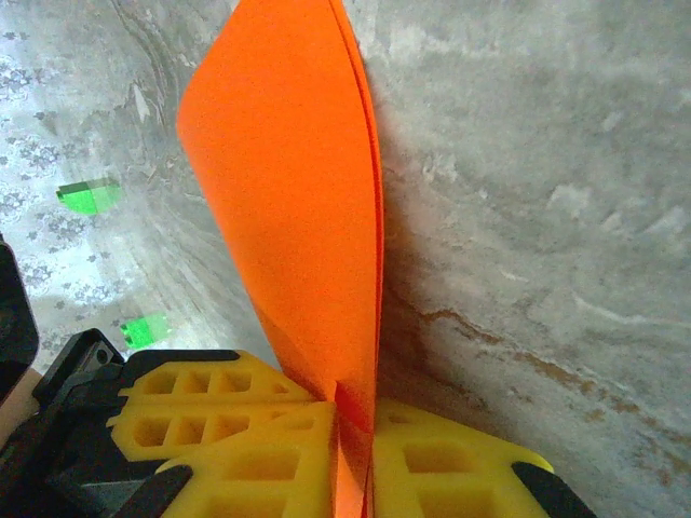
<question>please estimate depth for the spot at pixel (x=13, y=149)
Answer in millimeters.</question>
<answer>618 mm</answer>
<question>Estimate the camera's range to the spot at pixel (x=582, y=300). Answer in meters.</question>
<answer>0.060 m</answer>
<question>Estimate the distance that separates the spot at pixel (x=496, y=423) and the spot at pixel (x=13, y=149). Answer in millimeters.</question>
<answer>774 mm</answer>
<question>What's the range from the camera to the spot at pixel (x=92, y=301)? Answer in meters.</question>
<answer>0.687 m</answer>
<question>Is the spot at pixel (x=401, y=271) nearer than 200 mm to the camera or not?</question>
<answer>Yes</answer>
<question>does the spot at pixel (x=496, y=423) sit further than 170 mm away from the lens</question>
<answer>No</answer>
